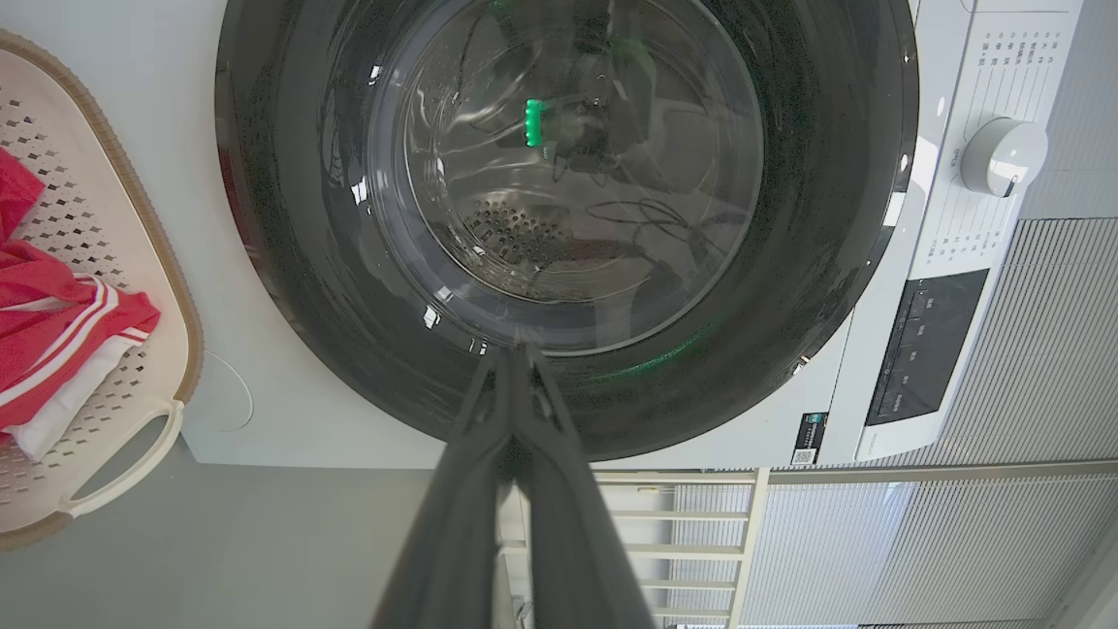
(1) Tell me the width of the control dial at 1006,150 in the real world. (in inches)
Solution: 1.8
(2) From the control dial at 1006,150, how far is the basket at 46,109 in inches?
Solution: 24.3
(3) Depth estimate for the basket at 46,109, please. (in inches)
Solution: 11.7
